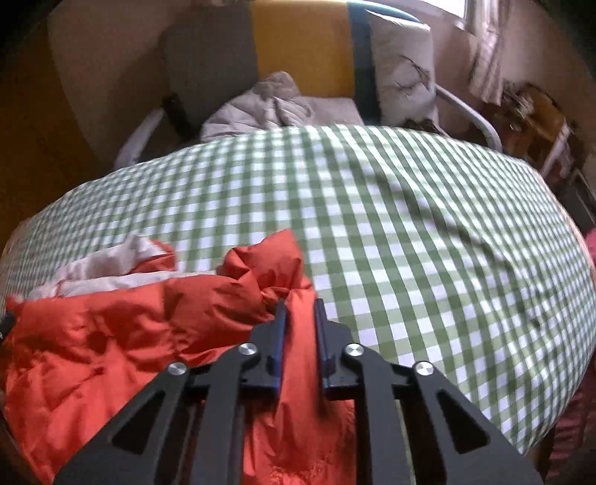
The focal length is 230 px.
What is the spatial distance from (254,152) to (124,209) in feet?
0.744

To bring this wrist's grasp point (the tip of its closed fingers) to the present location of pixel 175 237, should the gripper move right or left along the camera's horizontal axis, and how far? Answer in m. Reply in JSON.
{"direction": "left", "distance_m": 0.146}

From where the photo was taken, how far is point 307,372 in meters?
0.089

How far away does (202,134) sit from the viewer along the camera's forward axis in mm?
599

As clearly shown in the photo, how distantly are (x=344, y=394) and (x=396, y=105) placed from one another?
3.249 ft

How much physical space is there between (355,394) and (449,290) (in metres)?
0.183

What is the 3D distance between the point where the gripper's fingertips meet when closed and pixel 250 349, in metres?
0.056

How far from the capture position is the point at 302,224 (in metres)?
0.245

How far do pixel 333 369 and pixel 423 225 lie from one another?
0.732 feet

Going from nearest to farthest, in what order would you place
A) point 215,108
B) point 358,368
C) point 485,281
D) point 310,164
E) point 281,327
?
point 358,368
point 281,327
point 485,281
point 310,164
point 215,108

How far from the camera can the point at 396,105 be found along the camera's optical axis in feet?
2.380

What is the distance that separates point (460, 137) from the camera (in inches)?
48.23

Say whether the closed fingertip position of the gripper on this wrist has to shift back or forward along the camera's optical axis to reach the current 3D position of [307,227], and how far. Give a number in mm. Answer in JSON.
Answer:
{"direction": "forward", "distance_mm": 114}

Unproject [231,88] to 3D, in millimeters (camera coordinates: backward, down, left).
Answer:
(-715, -635, 256)

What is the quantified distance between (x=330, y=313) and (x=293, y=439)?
0.404 ft

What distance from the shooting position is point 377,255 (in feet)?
0.718

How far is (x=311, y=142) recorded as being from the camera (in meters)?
0.329

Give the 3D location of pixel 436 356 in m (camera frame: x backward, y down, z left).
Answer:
(-0.157, 0.091, -0.121)

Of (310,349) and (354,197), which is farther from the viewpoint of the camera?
(354,197)

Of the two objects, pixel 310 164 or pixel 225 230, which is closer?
pixel 225 230

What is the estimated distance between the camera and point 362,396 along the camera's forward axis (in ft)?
0.192

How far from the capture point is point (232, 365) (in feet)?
0.221

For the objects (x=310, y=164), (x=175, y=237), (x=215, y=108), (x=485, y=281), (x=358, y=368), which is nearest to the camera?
(x=358, y=368)

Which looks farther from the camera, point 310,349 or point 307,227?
point 307,227

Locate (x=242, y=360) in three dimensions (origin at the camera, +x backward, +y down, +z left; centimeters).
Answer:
(-7.1, 3.7, 1.8)

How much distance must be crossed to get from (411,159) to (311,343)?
323 millimetres

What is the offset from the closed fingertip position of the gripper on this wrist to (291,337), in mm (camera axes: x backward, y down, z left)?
(30, 2, 3)
